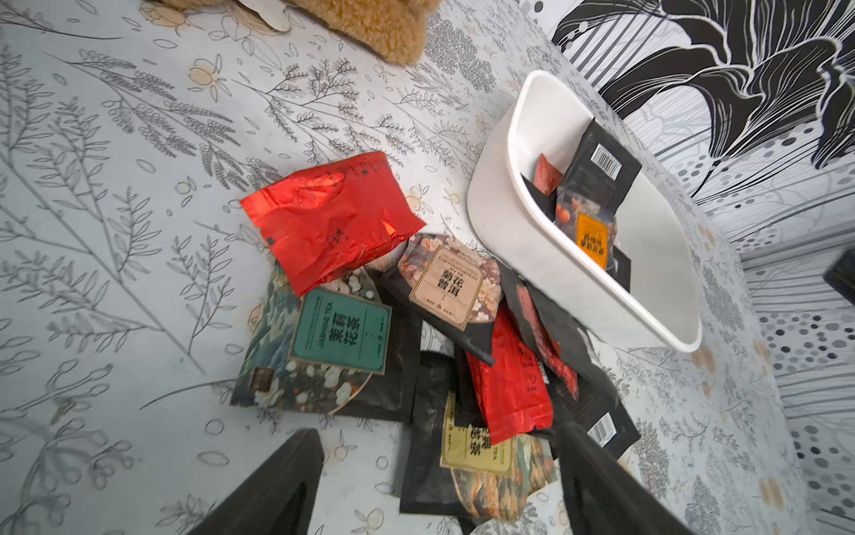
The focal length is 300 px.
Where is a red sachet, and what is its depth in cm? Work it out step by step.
Location: (334, 216)
Endpoints: (270, 248), (397, 184)
Span in the image = sqrt((397 - 270)**2 + (248 - 184)**2) = 142 px
True span ~ 8.1 cm
Distance from the camera = focal length * true span / span in the image = 300 * 8.1 / 142 = 17.1 cm
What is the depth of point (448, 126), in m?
0.27
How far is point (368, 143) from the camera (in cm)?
21.8
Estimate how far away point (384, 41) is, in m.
0.23
